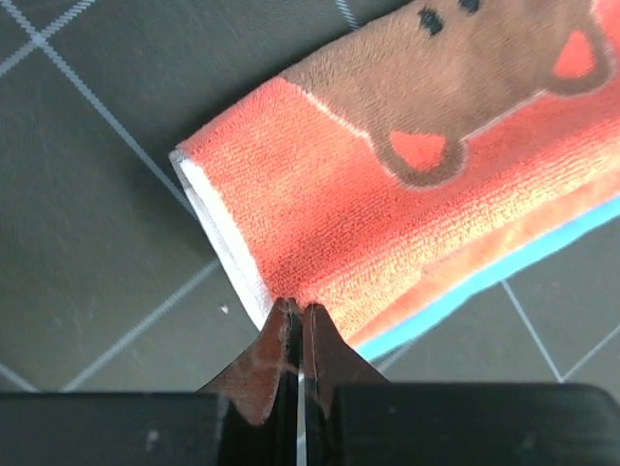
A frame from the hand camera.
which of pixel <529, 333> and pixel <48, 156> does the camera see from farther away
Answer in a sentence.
Between pixel <529, 333> and pixel <48, 156>, the more distant from the lens is pixel <529, 333>.
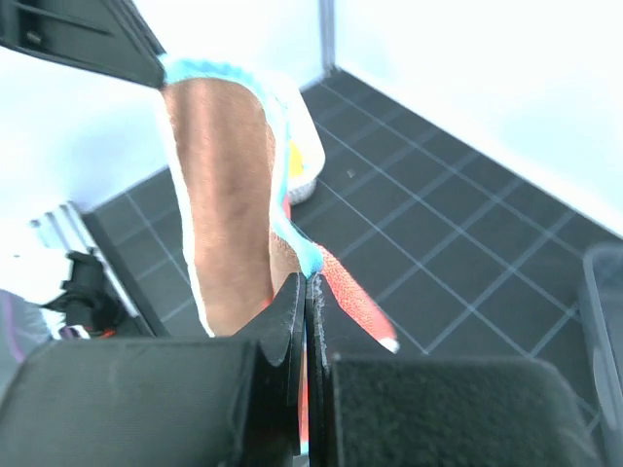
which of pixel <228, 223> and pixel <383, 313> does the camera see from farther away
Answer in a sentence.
Between pixel <228, 223> and pixel <383, 313>, the more distant from the lens is pixel <383, 313>.
